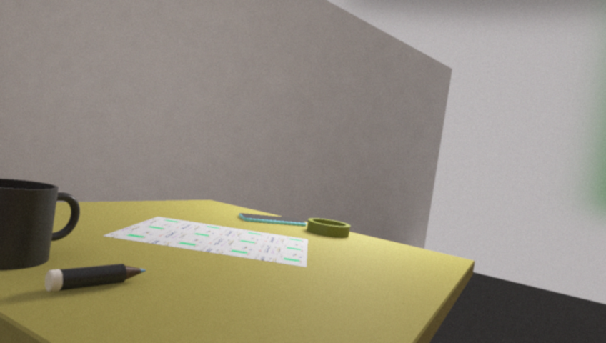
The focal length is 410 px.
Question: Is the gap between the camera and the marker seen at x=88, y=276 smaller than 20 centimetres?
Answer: No

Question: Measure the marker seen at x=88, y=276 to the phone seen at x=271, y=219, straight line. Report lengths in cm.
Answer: 55.7 centimetres

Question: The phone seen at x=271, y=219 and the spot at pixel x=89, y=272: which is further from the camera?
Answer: The phone seen at x=271, y=219

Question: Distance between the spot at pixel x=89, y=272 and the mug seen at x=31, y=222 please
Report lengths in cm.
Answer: 9.0 centimetres

